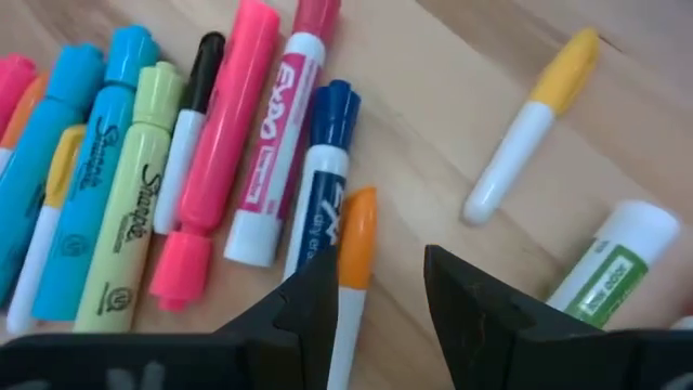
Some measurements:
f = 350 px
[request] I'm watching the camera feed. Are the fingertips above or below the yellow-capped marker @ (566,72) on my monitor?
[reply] Below
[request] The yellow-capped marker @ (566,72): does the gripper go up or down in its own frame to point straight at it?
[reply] Up
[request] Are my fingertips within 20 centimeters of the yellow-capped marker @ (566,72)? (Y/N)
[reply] Y
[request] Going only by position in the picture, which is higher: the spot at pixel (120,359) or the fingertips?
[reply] The fingertips
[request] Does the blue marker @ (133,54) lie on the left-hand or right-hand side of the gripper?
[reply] Left
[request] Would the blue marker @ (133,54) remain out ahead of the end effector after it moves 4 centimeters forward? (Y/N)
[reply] Y
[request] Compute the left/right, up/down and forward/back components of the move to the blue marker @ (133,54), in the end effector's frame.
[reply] Left 10.2 centimeters / up 6.0 centimeters / forward 6.5 centimeters
